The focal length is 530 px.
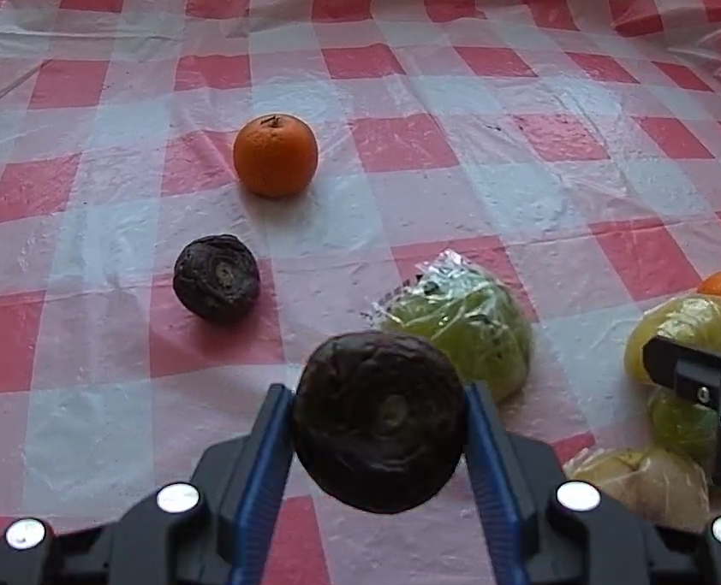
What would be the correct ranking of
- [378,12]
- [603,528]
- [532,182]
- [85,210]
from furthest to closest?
1. [378,12]
2. [532,182]
3. [85,210]
4. [603,528]

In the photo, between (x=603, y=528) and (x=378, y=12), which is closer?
(x=603, y=528)

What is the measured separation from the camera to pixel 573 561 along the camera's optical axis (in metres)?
0.07

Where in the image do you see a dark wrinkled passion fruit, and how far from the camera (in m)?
(378, 422), 0.106 m

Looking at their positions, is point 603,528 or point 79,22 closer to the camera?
point 603,528

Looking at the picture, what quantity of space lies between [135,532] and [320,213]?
0.21 metres

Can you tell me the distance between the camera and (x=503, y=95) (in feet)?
1.17

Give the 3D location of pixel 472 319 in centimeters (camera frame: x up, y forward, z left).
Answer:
(-1.0, 18.4, -3.9)

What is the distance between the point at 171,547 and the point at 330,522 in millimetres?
113

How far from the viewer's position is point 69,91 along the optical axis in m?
0.32

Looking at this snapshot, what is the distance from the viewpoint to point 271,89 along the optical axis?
1.121 feet

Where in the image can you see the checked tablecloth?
[57,339]

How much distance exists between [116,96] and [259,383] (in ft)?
0.83

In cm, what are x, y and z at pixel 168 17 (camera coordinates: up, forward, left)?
(22.7, 37.7, 16.3)

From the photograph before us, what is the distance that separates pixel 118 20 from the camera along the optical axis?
361 millimetres

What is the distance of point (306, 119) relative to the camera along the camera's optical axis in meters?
0.32

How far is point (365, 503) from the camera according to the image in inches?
4.22

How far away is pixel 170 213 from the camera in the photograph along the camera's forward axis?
10.22 inches

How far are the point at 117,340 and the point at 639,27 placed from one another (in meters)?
0.58
